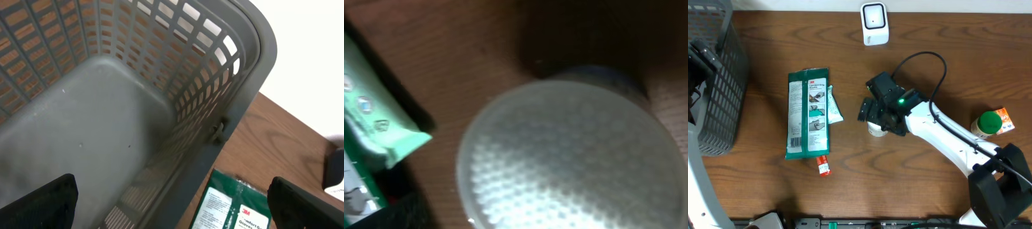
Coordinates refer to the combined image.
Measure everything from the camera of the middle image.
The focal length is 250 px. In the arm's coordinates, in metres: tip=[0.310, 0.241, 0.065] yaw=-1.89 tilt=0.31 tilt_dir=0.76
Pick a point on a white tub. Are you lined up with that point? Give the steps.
White tub: pixel (571, 170)
Where the gripper would land: (545, 215)
Gap right in the image ≈ 0.011 m
Gap up in the image ≈ 0.025 m
Image right, in the arm's axes = (cos(yaw), sin(yaw)) = (cos(-1.89), sin(-1.89)) = (-0.314, -0.949)
Image up, in the arm's axes = (-sin(yaw), cos(yaw)) = (0.949, -0.314)
Move = gap right · image right + gap up · image up = 0.011 · (-0.314, -0.949) + 0.025 · (0.949, -0.314) = (0.020, -0.018) m
Goal = tip + move = (0.310, 0.241) + (0.020, -0.018) = (0.330, 0.223) m
Length of the move = √(0.020² + (-0.018)²) = 0.027 m
Lined up (within 0.02 m)? 0.027 ≥ 0.02, so no
